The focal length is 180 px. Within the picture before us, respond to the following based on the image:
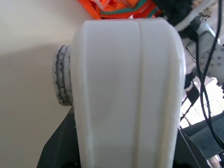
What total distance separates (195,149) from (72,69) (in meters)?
0.053

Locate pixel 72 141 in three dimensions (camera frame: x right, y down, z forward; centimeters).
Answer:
(-1.5, 2.1, 6.5)

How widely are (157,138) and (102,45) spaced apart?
0.034 m

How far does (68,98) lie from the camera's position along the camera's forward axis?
0.216 feet

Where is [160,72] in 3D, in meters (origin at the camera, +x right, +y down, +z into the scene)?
(0.015, -0.004, 0.058)

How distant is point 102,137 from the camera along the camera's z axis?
57 millimetres

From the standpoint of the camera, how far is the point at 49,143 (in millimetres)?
65

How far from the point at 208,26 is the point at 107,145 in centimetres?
37.0

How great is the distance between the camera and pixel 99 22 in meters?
0.063

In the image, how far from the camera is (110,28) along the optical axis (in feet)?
0.200

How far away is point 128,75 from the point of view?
57 millimetres

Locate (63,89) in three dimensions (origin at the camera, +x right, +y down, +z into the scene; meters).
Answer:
(-0.018, 0.002, 0.065)

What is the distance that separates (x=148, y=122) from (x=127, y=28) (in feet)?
0.104

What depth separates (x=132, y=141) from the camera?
5.7 cm

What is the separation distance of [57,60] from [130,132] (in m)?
0.037

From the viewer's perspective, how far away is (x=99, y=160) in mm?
57

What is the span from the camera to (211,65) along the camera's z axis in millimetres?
345
